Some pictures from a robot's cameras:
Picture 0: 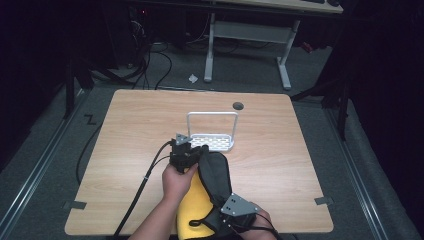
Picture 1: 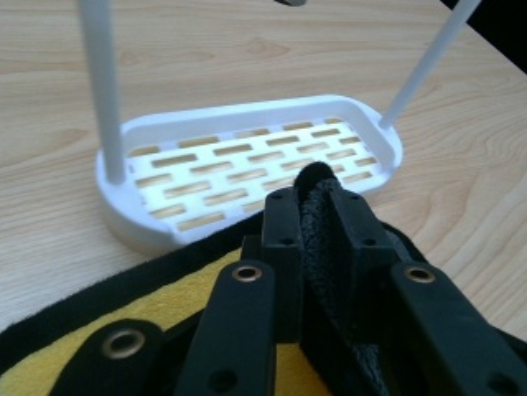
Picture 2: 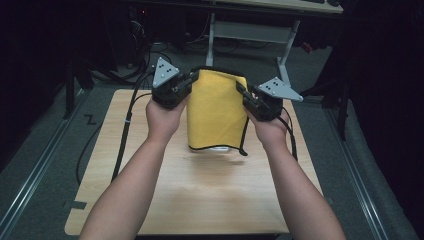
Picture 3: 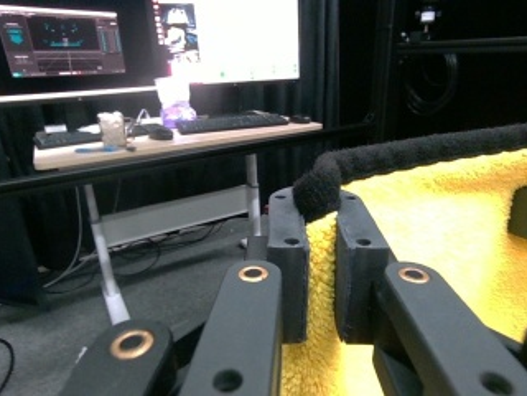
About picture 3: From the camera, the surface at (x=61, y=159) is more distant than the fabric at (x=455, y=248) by 35 inches.
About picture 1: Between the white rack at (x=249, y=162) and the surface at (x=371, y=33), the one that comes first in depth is the white rack at (x=249, y=162).
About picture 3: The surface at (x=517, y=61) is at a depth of 41 inches.
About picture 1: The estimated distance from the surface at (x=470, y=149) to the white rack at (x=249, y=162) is 8 inches.
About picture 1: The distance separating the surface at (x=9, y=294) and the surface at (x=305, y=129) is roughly 6 inches.
